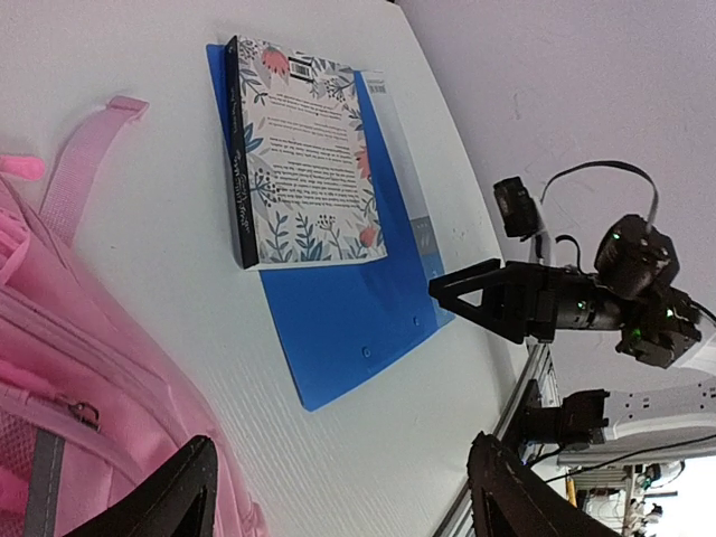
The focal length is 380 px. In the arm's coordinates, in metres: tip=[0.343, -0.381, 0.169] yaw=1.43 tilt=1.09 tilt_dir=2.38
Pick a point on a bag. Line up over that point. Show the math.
Bag: at (97, 407)
Where the gripper would land: (153, 412)
Error right in the picture ≈ -0.034 m
Error up in the picture ≈ -0.001 m
Picture right, in the arm's axes = (cos(yaw), sin(yaw)) = (cos(1.43), sin(1.43)) = (0.140, 0.990)
Picture up, in the arm's axes = (-sin(yaw), cos(yaw)) = (-0.990, 0.140)
Move = error right × picture right + error up × picture up = -0.034 × (0.140, 0.990) + (-0.001) × (-0.990, 0.140) = (-0.004, -0.034) m
Goal = tip + move = (0.343, -0.381) + (-0.004, -0.034) = (0.339, -0.415) m
Length of the move = √((-0.004)² + (-0.034)²) = 0.034 m
Lined up to begin with (within 0.02 m)? 0.034 ≥ 0.02, so no
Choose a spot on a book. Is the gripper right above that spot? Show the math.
Book: at (304, 204)
Where the gripper would land: (153, 412)
Error right in the picture ≈ 0.088 m
Error up in the picture ≈ 0.159 m
Picture right, in the arm's axes = (cos(yaw), sin(yaw)) = (cos(1.43), sin(1.43)) = (0.140, 0.990)
Picture up, in the arm's axes = (-sin(yaw), cos(yaw)) = (-0.990, 0.140)
Move = error right × picture right + error up × picture up = 0.088 × (0.140, 0.990) + 0.159 × (-0.990, 0.140) = (-0.145, 0.109) m
Goal = tip + move = (0.343, -0.381) + (-0.145, 0.109) = (0.198, -0.272) m
Length of the move = √((-0.145)² + 0.109²) = 0.181 m
Lined up (within 0.02 m)? 0.181 ≥ 0.02, so no
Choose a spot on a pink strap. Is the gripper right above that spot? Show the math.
Pink strap: at (83, 153)
Where the gripper would land: (153, 412)
Error right in the picture ≈ -0.075 m
Error up in the picture ≈ 0.145 m
Picture right, in the arm's axes = (cos(yaw), sin(yaw)) = (cos(1.43), sin(1.43)) = (0.140, 0.990)
Picture up, in the arm's axes = (-sin(yaw), cos(yaw)) = (-0.990, 0.140)
Move = error right × picture right + error up × picture up = -0.075 × (0.140, 0.990) + 0.145 × (-0.990, 0.140) = (-0.154, -0.054) m
Goal = tip + move = (0.343, -0.381) + (-0.154, -0.054) = (0.189, -0.435) m
Length of the move = √((-0.154)² + (-0.054)²) = 0.163 m
Lined up (within 0.02 m)? 0.163 ≥ 0.02, so no
